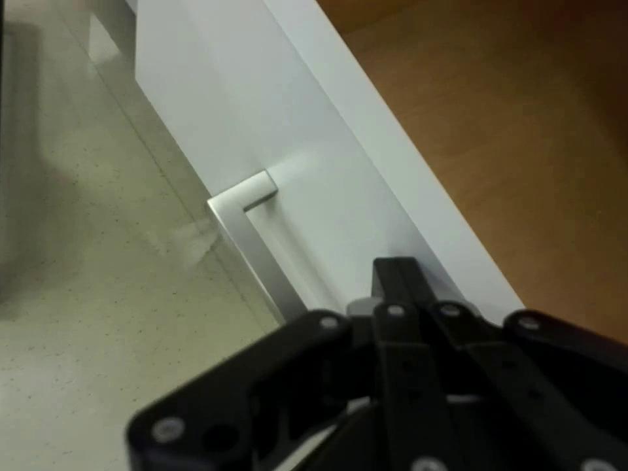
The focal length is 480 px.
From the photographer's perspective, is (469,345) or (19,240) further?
(19,240)

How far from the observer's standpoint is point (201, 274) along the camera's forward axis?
0.965m

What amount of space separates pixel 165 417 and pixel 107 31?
3.820ft

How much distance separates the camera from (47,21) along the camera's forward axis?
100.9 centimetres

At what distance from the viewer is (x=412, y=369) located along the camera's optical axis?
96 mm

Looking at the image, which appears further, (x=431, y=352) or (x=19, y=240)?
(x=19, y=240)

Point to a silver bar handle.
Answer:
(256,244)

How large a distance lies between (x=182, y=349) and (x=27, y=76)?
631 mm

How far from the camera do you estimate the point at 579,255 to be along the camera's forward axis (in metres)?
0.373

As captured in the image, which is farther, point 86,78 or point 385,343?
point 86,78

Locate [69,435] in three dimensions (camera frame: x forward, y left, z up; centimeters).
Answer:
(81.8, 42.1, -34.4)

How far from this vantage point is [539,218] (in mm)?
368

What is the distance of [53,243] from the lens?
0.893 meters

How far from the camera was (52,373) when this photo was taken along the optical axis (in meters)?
0.833

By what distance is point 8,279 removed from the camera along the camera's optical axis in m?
0.850

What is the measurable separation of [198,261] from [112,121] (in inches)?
13.70

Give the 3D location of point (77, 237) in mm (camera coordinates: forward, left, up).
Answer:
(911, 452, -3)

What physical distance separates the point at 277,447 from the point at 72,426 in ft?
2.868
